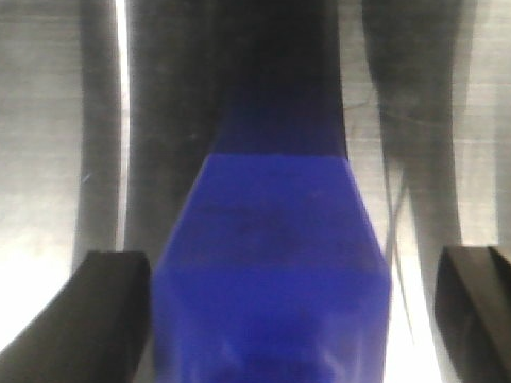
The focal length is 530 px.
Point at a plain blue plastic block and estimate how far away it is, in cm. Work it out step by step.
Position in the image: (271, 286)
Endpoints: (153, 283), (389, 283)
Span in pixels = 389 − 153 = 236 px
Actual span ≈ 4.4 cm
Depth = focal length × actual span / span in pixels = 530 × 4.4 / 236 = 9.9 cm
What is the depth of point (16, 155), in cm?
16.4
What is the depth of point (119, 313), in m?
0.09
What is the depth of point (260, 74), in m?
0.16
